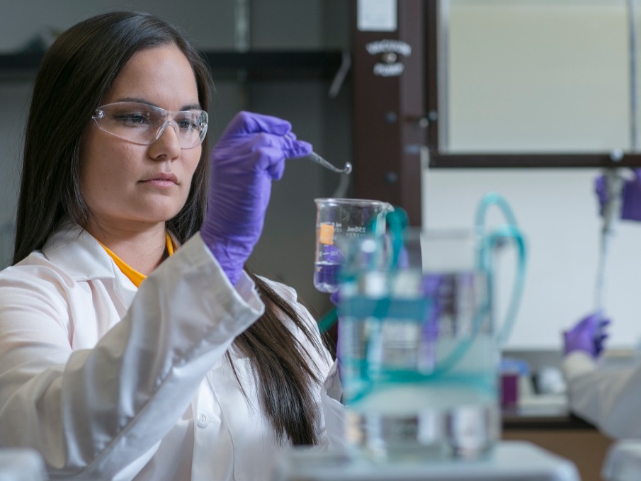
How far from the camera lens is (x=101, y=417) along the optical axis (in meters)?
1.04

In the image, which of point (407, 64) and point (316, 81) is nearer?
point (407, 64)

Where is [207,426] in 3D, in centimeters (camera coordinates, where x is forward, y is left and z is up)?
(130, 15, -25)

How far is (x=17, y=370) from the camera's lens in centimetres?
115

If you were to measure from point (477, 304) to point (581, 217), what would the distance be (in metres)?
2.54

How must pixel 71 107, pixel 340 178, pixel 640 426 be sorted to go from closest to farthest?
pixel 71 107, pixel 640 426, pixel 340 178

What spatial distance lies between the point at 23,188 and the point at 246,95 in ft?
6.75

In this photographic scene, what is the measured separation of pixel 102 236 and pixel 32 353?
383 mm

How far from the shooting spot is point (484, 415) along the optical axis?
671mm

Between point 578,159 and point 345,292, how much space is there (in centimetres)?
242

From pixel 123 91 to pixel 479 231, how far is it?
0.87m

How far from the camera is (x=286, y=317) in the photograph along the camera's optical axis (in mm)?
1562

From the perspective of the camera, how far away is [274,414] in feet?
4.49

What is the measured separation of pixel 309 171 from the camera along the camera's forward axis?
11.7 ft

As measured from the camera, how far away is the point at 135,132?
1419 millimetres

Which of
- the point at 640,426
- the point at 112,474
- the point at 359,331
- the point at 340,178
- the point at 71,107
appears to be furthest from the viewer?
the point at 340,178

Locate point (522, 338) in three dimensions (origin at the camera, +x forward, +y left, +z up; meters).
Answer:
(3.12, -0.67, -0.32)

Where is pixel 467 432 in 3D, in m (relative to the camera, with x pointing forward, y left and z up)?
(0.67, -0.10, -0.13)

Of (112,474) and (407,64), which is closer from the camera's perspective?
(112,474)

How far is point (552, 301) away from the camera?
3112 millimetres

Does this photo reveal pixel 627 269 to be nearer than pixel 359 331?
No

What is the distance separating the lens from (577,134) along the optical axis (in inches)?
120

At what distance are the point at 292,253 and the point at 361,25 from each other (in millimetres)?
1074
